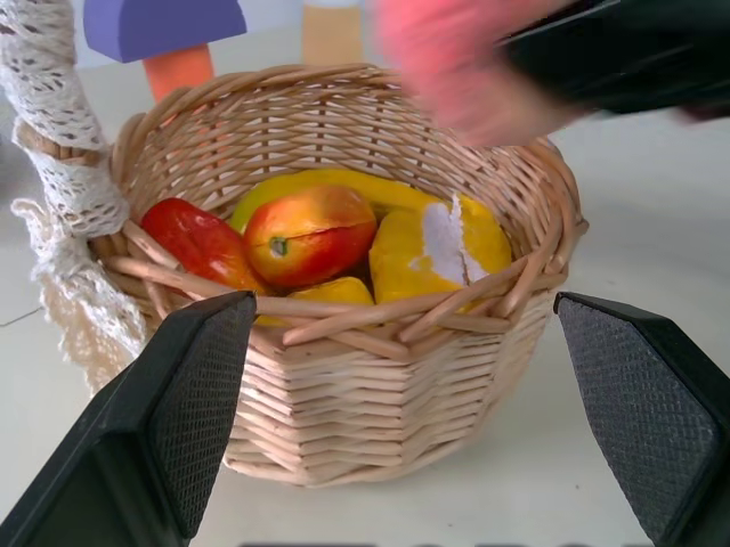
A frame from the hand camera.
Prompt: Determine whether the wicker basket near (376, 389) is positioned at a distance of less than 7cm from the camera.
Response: no

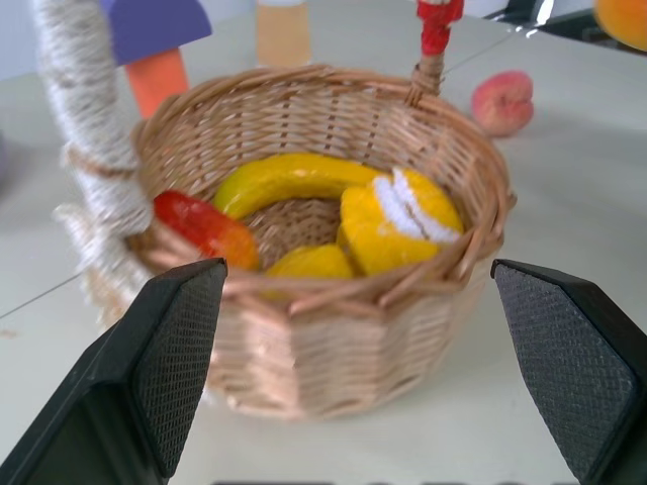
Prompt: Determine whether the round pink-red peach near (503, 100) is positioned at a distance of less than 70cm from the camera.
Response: yes

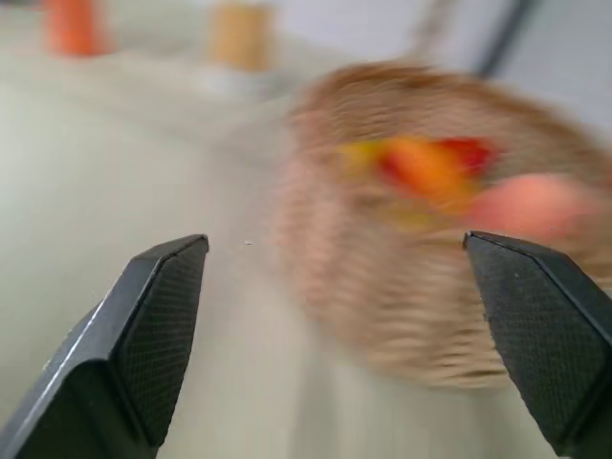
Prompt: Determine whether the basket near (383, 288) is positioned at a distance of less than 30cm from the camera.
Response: yes

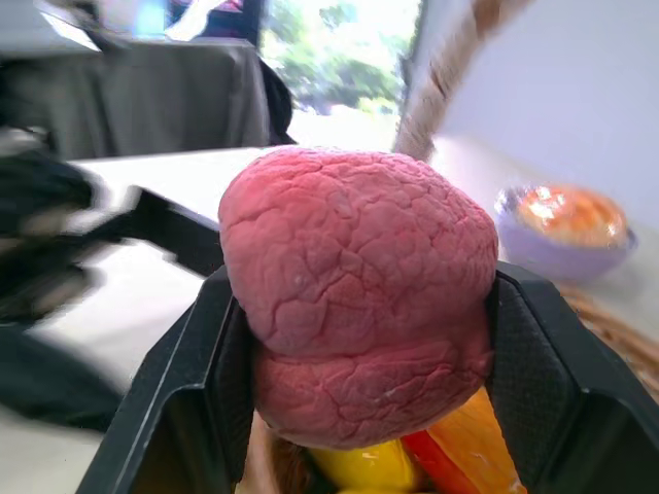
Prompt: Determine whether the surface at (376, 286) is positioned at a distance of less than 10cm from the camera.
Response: yes

